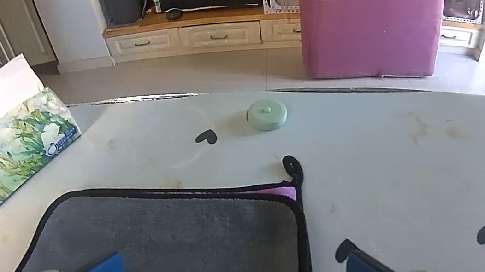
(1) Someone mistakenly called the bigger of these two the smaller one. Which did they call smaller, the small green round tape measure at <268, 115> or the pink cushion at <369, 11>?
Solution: the pink cushion
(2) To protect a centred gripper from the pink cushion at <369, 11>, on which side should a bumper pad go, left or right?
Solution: right
